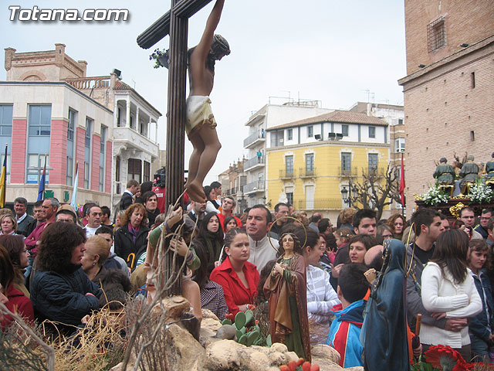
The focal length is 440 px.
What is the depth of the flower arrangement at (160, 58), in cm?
328.7
